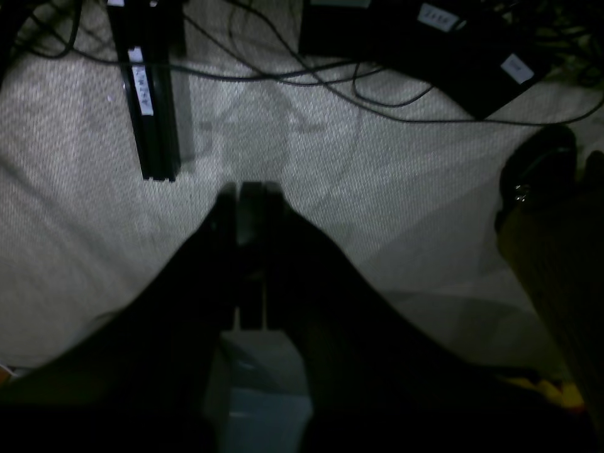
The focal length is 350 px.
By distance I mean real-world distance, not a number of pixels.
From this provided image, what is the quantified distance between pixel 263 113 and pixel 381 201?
29.7cm

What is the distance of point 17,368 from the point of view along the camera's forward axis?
3.879 feet

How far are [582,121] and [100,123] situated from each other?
81.8cm

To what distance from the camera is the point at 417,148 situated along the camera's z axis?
628mm

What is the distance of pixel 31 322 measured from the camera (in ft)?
3.228

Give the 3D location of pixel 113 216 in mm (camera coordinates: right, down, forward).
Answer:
(-403, -22, 713)

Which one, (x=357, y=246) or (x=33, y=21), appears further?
(x=357, y=246)

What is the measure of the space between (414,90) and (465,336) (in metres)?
0.812

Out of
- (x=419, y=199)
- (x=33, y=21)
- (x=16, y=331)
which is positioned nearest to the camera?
(x=33, y=21)

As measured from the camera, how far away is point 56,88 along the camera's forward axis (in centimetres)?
52.7

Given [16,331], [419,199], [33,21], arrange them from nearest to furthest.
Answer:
1. [33,21]
2. [419,199]
3. [16,331]

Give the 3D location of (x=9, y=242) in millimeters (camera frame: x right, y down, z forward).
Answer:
(-682, 37, 757)

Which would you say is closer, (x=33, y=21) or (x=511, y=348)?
(x=33, y=21)

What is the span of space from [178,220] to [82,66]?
329mm

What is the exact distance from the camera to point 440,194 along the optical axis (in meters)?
0.700

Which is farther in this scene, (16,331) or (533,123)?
(16,331)

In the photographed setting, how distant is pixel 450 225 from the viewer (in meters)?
0.760

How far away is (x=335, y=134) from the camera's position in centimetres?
60.0

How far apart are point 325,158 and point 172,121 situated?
0.271m

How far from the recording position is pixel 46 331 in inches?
40.12

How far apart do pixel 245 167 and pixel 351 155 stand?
0.640ft

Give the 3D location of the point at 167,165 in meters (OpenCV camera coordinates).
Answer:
(-0.228, -0.104, 0.572)

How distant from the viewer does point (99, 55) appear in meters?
0.493
